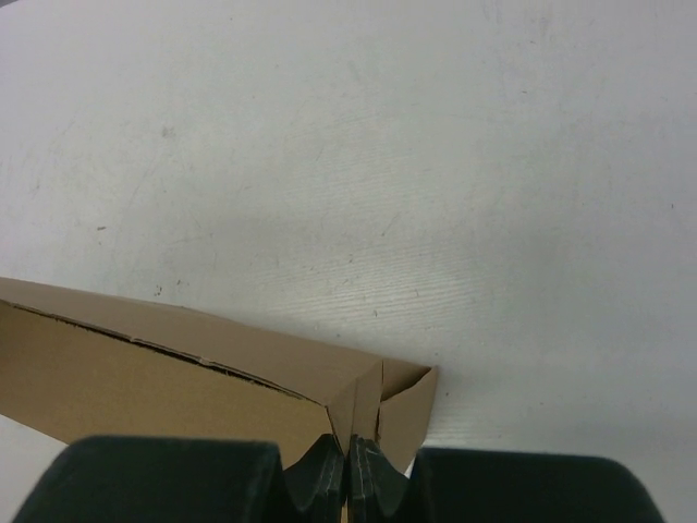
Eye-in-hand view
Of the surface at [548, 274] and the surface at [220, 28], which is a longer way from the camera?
The surface at [220, 28]

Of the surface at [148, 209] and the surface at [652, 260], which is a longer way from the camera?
The surface at [148, 209]

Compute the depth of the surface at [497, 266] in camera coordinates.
Approx. 31.7 centimeters

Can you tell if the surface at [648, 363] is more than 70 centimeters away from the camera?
No

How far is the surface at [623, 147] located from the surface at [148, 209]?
Approx. 39.6 centimeters

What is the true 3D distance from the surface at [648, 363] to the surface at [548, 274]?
Approx. 8.6 centimeters

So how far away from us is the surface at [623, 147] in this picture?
Approx. 30.3 centimeters

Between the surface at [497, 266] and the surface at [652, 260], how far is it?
Approx. 10.2 centimeters

